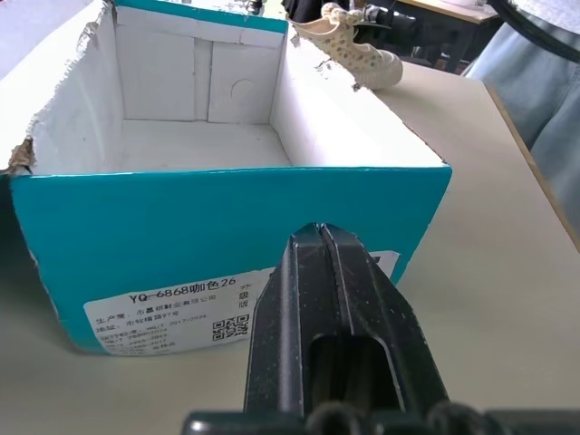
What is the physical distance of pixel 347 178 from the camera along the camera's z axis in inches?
4.34

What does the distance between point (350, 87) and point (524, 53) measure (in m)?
0.607

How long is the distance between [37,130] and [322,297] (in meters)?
0.088

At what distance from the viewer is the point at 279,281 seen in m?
0.074

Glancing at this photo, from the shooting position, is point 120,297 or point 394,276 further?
point 394,276

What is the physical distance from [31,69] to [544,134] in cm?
76.4

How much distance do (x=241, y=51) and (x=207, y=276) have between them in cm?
20.3

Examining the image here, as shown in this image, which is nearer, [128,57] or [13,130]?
[13,130]

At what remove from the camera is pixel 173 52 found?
0.827 feet

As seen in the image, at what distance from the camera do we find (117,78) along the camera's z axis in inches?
9.17

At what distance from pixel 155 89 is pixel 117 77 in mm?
35

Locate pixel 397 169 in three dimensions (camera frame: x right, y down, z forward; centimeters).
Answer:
(3.5, -1.6, 11.6)

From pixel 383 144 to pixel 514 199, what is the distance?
0.218 meters

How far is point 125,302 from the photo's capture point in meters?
0.120

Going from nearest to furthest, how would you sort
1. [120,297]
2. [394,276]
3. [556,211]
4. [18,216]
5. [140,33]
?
[18,216] → [120,297] → [394,276] → [140,33] → [556,211]

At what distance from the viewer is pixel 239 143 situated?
278 millimetres

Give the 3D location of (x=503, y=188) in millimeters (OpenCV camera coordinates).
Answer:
(193, -27, 318)

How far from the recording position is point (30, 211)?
9.0 centimetres

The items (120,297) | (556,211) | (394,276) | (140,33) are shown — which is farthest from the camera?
(556,211)

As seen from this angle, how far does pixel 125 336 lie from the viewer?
131mm

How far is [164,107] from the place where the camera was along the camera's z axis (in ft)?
0.905

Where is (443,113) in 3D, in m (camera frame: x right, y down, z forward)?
(0.193, -0.132, 0.445)

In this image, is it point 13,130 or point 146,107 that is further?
point 146,107
